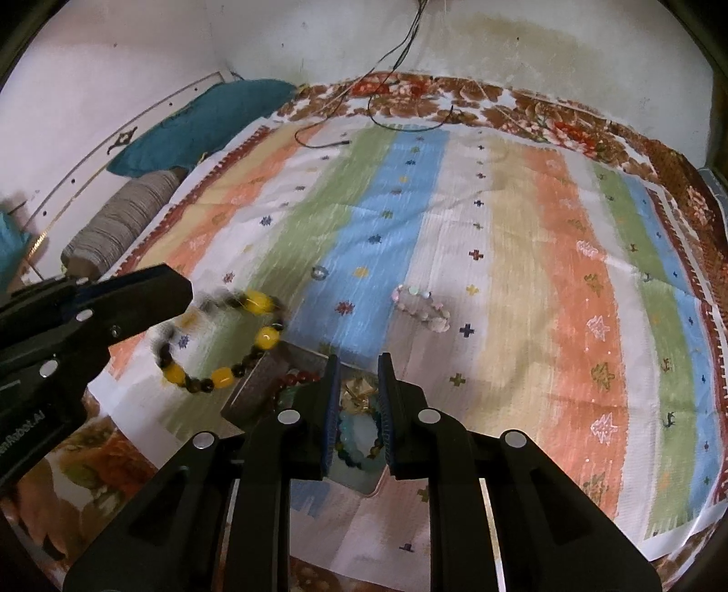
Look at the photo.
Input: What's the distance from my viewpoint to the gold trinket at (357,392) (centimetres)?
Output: 24.5 centimetres
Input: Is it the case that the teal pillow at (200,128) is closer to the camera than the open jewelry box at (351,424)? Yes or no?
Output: no
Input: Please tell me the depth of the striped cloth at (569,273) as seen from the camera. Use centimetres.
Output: 31.2 centimetres
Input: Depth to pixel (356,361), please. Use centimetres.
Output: 28.9 centimetres
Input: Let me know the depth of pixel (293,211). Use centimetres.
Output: 44.5 centimetres
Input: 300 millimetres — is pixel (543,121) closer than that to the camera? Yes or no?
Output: no
